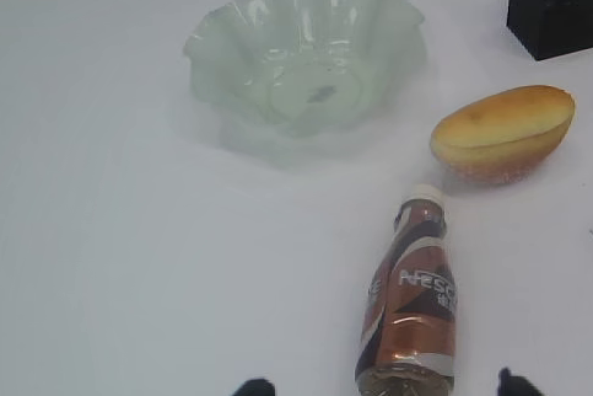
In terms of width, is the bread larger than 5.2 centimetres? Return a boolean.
true
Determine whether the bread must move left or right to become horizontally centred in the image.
left
